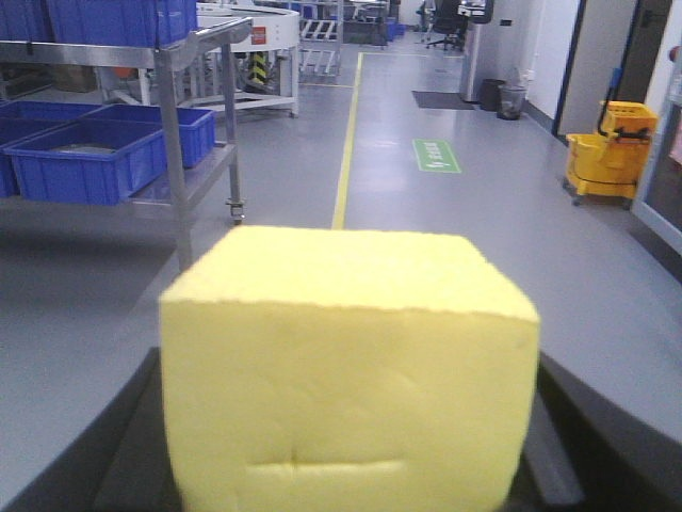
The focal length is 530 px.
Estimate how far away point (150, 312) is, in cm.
181.8
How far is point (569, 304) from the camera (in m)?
1.98
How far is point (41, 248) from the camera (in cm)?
219.4
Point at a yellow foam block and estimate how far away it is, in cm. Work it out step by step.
Pixel: (347, 352)
Edge pixels: (162, 369), (536, 369)
Apparent size = 536 - 162 = 374 px
True size ≈ 5.4 cm
Distance = focal length · true size / apparent size = 530 · 5.4 / 374 = 7.7 cm
